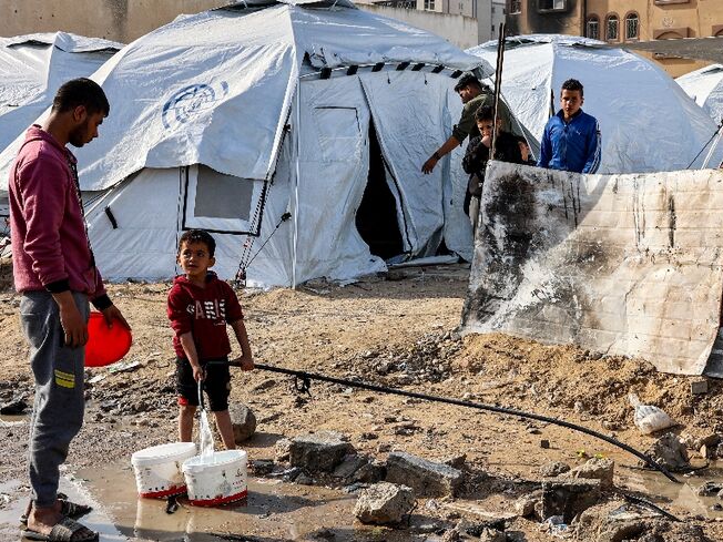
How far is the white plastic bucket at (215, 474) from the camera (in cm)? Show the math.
Edge pixels: (183, 477), (248, 477)
Physical size ≈ 25.3 cm
Apparent size = 248 − 183 = 65 px
Focal length ≈ 1040 px
Depth = focal length × physical size / apparent size = 1040 × 25.3 / 65 = 404.8 cm
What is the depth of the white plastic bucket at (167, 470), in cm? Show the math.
Edge pixels: (132, 454), (197, 453)
Physical size ≈ 26.1 cm
Apparent size = √((197 − 132)² + (454 − 453)²) = 65 px
Depth = focal length × physical size / apparent size = 1040 × 26.1 / 65 = 417.6 cm
